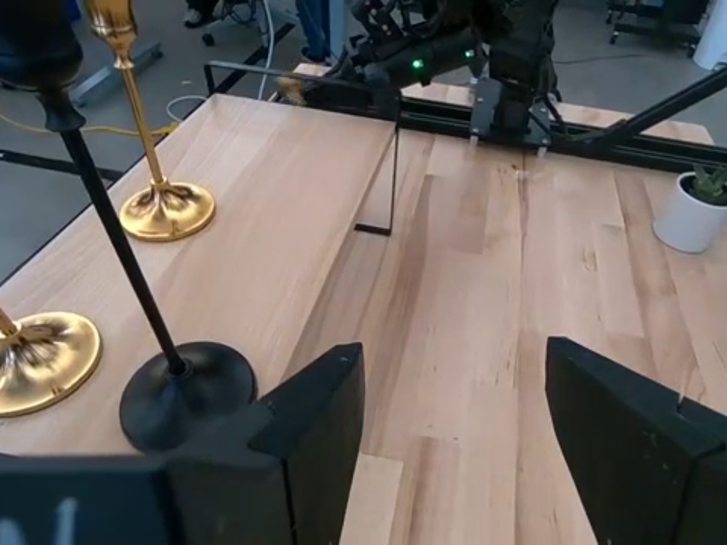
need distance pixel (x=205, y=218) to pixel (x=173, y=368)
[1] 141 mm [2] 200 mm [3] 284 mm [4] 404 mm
[1] 141 mm
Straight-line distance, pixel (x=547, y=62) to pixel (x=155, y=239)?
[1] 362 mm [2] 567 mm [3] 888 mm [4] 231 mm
[2] 567 mm
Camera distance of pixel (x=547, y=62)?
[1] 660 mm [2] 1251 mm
[1] 660 mm
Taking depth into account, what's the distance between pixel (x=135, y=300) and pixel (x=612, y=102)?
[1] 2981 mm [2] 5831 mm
[1] 2981 mm
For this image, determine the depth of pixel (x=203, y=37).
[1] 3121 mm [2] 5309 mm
[1] 3121 mm
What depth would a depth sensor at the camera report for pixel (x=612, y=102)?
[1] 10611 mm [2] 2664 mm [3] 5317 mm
[2] 2664 mm
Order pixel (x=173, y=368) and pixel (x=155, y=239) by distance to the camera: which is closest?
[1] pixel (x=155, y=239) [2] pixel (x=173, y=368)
[2] pixel (x=173, y=368)
